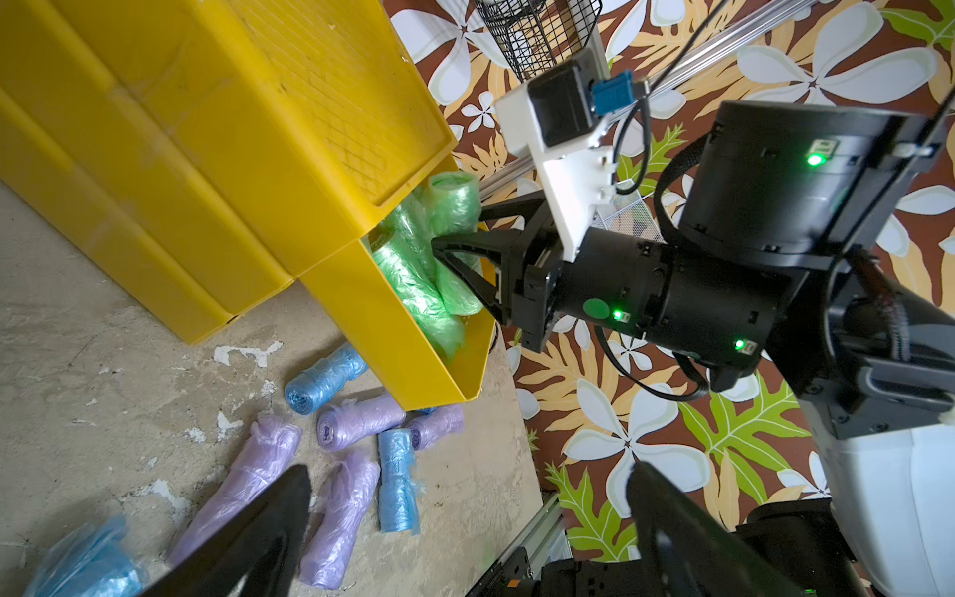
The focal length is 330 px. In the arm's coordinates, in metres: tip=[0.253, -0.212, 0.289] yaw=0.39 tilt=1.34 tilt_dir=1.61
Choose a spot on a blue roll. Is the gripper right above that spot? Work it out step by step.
Blue roll: at (316, 384)
Where the gripper would land: (120, 541)
Offset right in the image: about 0.076 m
Offset up in the image: about 0.121 m
Image right, in the arm's axes = (cos(yaw), sin(yaw)) = (cos(0.39), sin(0.39)) = (0.925, 0.380)
Image up, in the arm's axes = (-sin(yaw), cos(yaw)) = (-0.380, 0.925)
Move = offset right * image right + offset up * image up = 0.076 * (0.925, 0.380) + 0.121 * (-0.380, 0.925) = (0.024, 0.141) m
Target = tip + move = (0.253, -0.212) + (0.024, 0.141) = (0.277, -0.071) m
Length of the move = sqrt(0.024^2 + 0.141^2) = 0.143 m
Lined up (within 0.02 m)? 0.143 >= 0.02, so no
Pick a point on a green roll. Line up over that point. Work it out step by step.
Green roll: at (393, 253)
Where the gripper would land: (120, 541)
Offset right in the image: about 0.021 m
Offset up in the image: about 0.157 m
Image right, in the arm's axes = (cos(yaw), sin(yaw)) = (cos(0.39), sin(0.39)) = (0.925, 0.380)
Image up, in the arm's axes = (-sin(yaw), cos(yaw)) = (-0.380, 0.925)
Move = offset right * image right + offset up * image up = 0.021 * (0.925, 0.380) + 0.157 * (-0.380, 0.925) = (-0.040, 0.153) m
Target = tip + move = (0.253, -0.212) + (-0.040, 0.153) = (0.213, -0.059) m
Length of the move = sqrt((-0.040)^2 + 0.153^2) = 0.158 m
Lined up before the move (within 0.02 m)? 0.158 >= 0.02, so no
